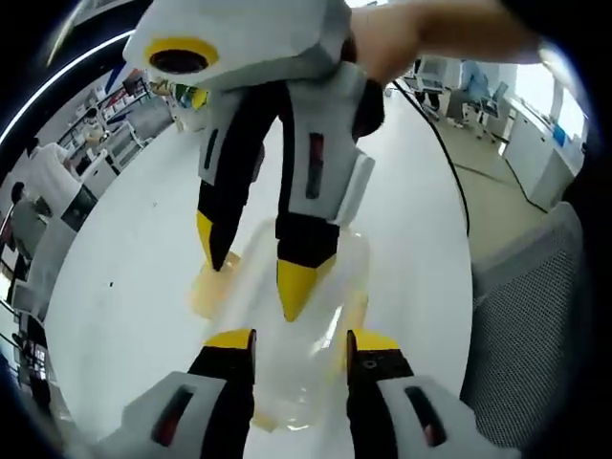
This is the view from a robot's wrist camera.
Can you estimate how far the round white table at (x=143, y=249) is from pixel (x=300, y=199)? 0.38 meters
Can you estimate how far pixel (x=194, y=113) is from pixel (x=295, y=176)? 0.74 meters
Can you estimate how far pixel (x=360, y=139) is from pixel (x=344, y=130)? 0.38 meters
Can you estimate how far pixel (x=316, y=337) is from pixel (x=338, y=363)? 0.04 meters
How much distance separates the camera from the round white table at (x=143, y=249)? 0.30 meters
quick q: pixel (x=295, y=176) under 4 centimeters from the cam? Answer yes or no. no
